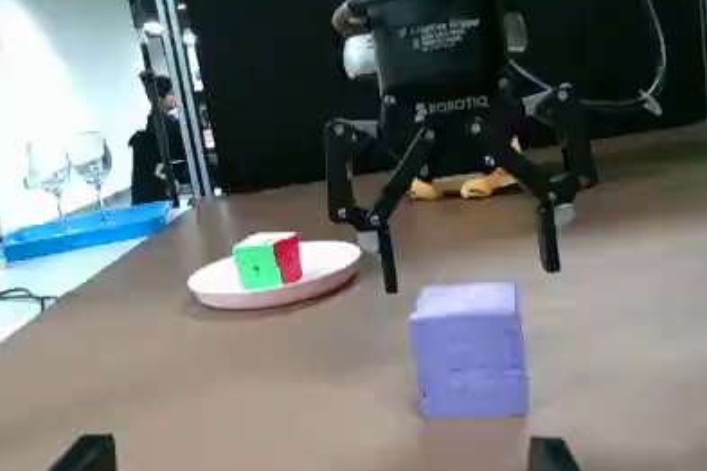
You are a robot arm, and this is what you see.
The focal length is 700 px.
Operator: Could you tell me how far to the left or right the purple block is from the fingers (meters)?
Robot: right: 0.060 metres
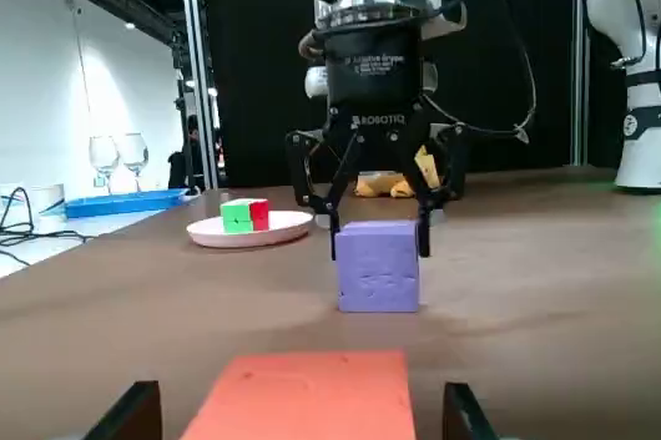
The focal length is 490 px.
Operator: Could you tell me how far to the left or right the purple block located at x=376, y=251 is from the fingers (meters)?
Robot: right: 0.039 metres
